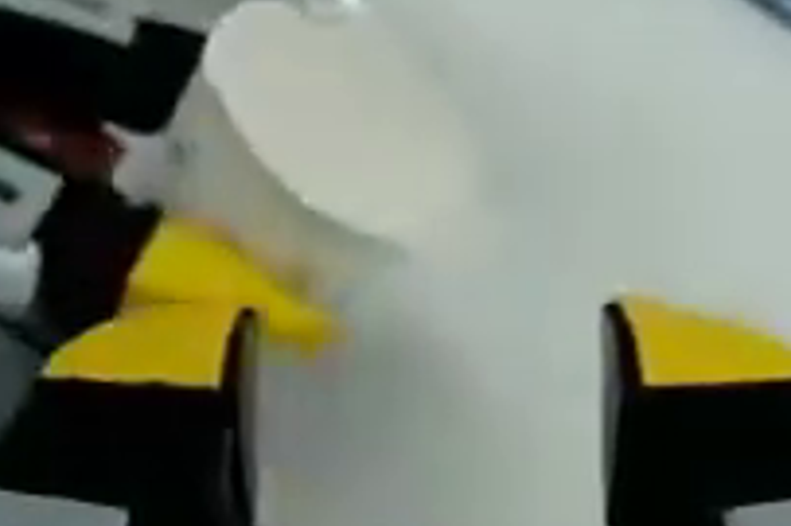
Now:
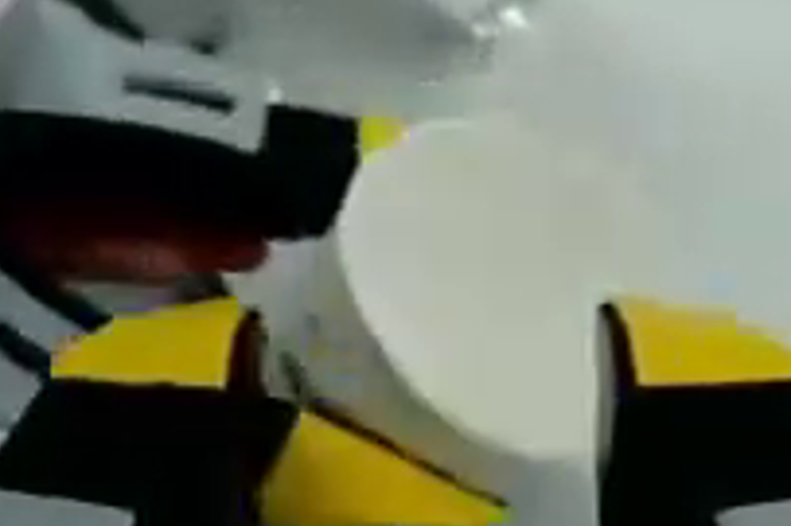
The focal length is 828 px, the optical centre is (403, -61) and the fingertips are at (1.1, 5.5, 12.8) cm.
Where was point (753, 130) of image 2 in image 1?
[562, 113]
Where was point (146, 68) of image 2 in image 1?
out of view
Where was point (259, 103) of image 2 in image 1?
[130, 14]
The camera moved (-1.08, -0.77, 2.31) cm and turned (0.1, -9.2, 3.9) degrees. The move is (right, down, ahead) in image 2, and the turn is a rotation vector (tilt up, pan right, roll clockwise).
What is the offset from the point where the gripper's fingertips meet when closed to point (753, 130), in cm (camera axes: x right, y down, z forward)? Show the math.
Match in image 1: (562, 113)
Lens distortion: too large to triangulate
Depth ≈ 27.2 cm
Right of the camera ≈ 12.5 cm
Down from the camera ≈ 6.9 cm
From the fingertips = (right, down, depth) - fingertips = (12.5, 6.9, 27.2) - (1.1, 5.5, 12.8) = (11.4, 1.4, 14.4) cm
If I closed now, would that point be between the fingertips? no
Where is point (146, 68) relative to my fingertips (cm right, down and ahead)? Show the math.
Match in image 1: out of view, so can't triangulate
Depth ≈ 18.0 cm
Right of the camera ≈ -5.9 cm
Down from the camera ≈ 2.9 cm
From the fingertips = (right, down, depth) - fingertips = (-5.9, 2.9, 18.0) - (1.1, 5.5, 12.8) = (-7.0, -2.6, 5.2) cm
If I closed now, would that point be between the fingertips? no
